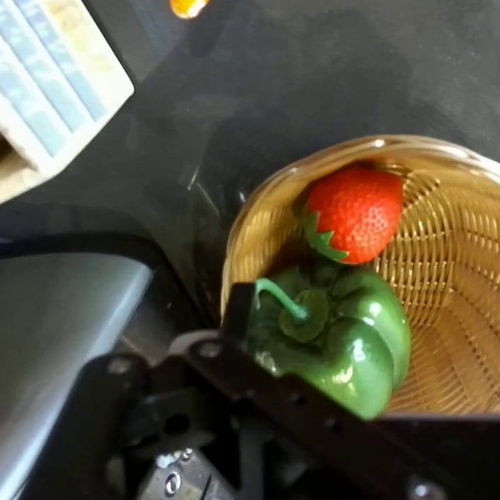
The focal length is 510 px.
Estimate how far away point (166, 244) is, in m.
0.30
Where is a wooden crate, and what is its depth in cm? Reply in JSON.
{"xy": [31, 62], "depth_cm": 18.4}
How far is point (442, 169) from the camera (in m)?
0.23
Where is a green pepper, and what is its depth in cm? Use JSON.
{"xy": [353, 339], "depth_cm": 22.3}
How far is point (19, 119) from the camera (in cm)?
17.5
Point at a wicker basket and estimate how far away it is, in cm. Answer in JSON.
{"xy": [476, 327], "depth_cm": 28.2}
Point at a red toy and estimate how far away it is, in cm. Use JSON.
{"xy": [361, 212], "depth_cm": 22.2}
